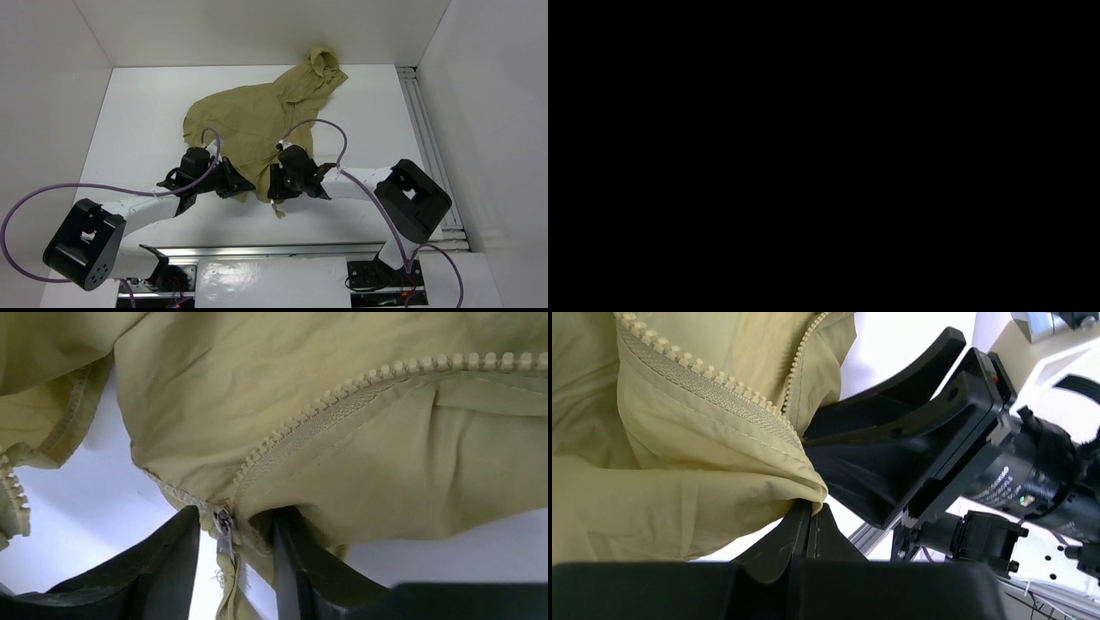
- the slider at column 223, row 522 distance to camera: 15.1 centimeters
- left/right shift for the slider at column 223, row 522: 0.4 centimeters left
